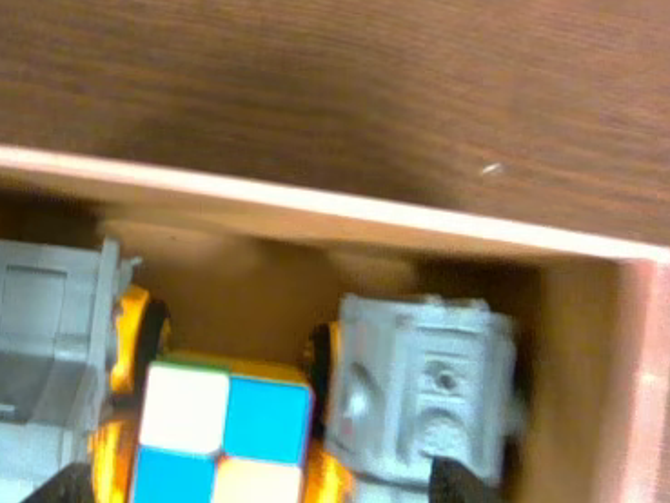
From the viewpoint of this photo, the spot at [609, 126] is 256 millimetres away.
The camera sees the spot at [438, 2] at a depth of 250 millimetres.
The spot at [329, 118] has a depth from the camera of 240 millimetres.
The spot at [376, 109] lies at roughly 243 millimetres from the camera.
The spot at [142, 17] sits 232 millimetres from the camera.
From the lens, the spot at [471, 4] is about 252 millimetres away.
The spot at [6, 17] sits 224 millimetres from the camera.
